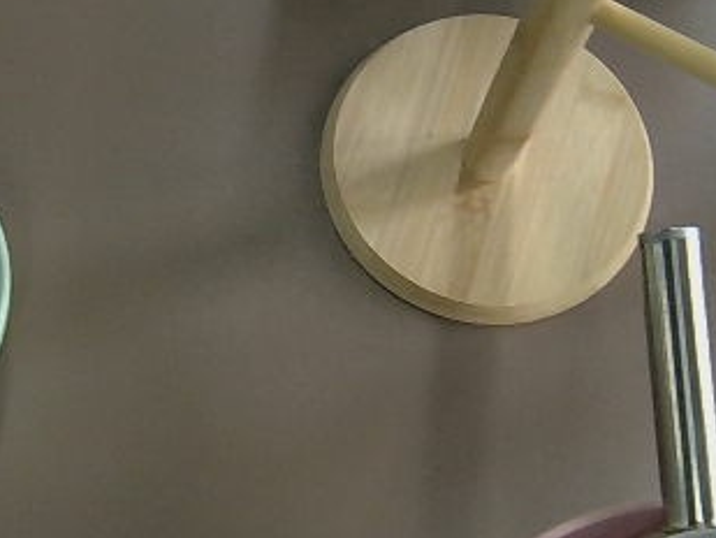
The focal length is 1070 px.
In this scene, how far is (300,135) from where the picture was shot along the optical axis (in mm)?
497

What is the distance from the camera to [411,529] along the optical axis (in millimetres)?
438

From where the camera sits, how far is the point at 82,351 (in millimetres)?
450

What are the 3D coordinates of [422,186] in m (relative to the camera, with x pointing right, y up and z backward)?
(0.028, 0.036, -0.481)

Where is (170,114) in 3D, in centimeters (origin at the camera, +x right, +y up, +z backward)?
(-8.6, 7.0, -49.4)

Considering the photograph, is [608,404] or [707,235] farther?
[707,235]

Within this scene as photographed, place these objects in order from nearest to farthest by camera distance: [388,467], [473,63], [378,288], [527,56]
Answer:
[527,56] < [388,467] < [378,288] < [473,63]

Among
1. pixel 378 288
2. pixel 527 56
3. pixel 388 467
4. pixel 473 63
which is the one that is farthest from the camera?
pixel 473 63

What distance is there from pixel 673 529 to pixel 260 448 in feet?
0.579

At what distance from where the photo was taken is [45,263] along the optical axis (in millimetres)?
462

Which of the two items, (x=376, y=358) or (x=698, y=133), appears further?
(x=698, y=133)

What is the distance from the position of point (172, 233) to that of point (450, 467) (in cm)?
15.9

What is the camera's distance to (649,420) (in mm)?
466

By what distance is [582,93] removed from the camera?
1.662ft

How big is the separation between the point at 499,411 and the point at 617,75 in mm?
179

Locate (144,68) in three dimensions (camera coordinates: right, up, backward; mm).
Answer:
(-99, 93, -501)

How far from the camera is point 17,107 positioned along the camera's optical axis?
1.598 feet

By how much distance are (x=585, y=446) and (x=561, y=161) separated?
0.422 ft

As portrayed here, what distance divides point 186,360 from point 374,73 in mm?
158

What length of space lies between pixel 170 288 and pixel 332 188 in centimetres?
8.4

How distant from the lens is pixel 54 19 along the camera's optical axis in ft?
1.657

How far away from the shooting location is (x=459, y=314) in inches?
18.51

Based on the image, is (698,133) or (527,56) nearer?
(527,56)
